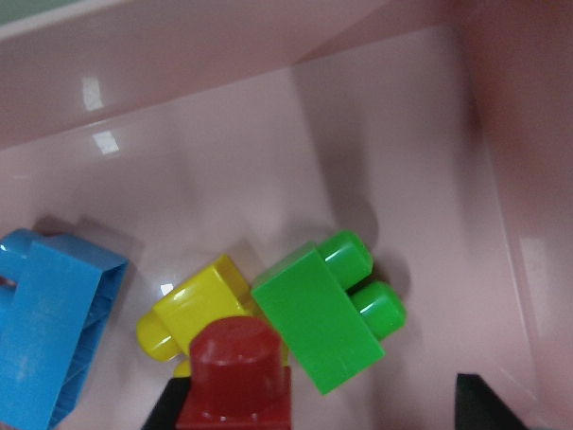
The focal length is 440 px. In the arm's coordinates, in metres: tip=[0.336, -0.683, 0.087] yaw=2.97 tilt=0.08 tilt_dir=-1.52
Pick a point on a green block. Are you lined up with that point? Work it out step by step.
Green block: pixel (332, 329)
Spot straight below the gripper: (316, 342)
Gap right in the picture ≈ 0.008 m
Gap up in the picture ≈ 0.006 m
Picture right, in the arm's axes = (cos(yaw), sin(yaw)) = (cos(2.97), sin(2.97)) = (-0.985, 0.171)
Picture up, in the arm's axes = (-sin(yaw), cos(yaw)) = (-0.171, -0.985)
Move = gap right × picture right + gap up × picture up = 0.008 × (-0.985, 0.171) + 0.006 × (-0.171, -0.985) = (-0.009, -0.005) m
Target = tip + move = (0.336, -0.683) + (-0.009, -0.005) = (0.327, -0.688) m
Distance to move = √((-0.009)² + (-0.005)²) = 0.010 m
Lined up (within 0.02 m)? 0.010 < 0.02, so yes
